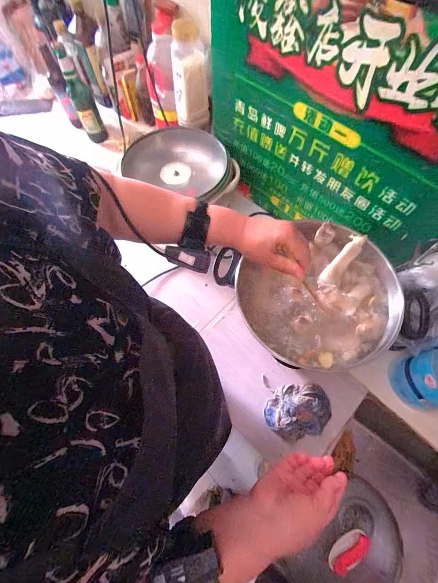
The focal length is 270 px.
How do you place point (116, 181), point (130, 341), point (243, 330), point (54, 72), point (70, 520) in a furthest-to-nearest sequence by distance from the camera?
point (54, 72), point (243, 330), point (116, 181), point (130, 341), point (70, 520)

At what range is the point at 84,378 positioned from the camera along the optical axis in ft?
0.697

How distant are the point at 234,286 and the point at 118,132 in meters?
0.889

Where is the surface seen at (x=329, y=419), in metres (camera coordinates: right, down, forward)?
(0.246, 0.286, 0.597)

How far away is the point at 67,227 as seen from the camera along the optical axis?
0.807 feet

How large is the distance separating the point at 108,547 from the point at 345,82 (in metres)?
0.658

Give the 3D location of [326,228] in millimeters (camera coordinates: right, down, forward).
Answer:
(231, -136, 571)

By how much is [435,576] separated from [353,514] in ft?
0.843

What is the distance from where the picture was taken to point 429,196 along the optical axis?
0.480 m

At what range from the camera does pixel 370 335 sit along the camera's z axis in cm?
52.6

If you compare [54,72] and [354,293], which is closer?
[354,293]

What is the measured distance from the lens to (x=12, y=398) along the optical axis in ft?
0.556

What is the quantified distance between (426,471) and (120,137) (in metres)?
1.509

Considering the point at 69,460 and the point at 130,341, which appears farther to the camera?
the point at 130,341

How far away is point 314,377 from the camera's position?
2.059 ft

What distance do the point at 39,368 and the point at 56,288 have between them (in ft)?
0.223

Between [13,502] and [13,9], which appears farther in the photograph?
[13,9]

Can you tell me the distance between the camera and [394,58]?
376 mm

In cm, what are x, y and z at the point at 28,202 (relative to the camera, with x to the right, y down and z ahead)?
(-16.2, -7.6, 22.8)

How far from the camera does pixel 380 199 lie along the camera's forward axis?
1.791 feet

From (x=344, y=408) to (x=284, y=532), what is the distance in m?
0.378

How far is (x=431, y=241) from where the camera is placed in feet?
1.698

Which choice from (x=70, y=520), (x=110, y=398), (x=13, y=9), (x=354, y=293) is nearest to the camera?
(x=70, y=520)
